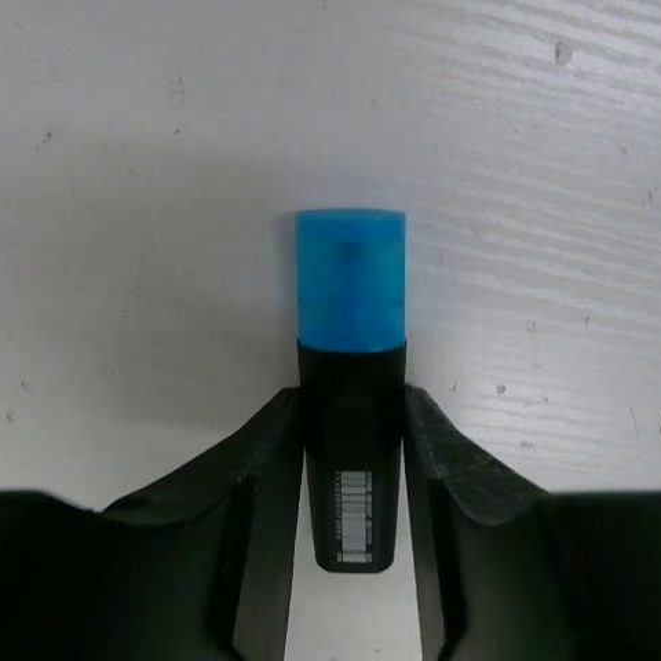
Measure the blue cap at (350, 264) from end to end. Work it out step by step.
Actual span ≈ 3.2 cm
Edges: (350, 209), (351, 351)
Apparent span = sqrt((351 - 350)^2 + (351 - 209)^2) = 142 px
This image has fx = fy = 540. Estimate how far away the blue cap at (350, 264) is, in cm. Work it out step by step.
Distance = focal length * actual span / apparent span = 540 * 3.2 / 142 = 12.2 cm
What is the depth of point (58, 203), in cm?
13.2
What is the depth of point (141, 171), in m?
0.129
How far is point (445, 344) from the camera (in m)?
0.144
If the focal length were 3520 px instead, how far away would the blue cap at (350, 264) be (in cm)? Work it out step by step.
Distance = focal length * actual span / apparent span = 3520 * 3.2 / 142 = 79.3 cm
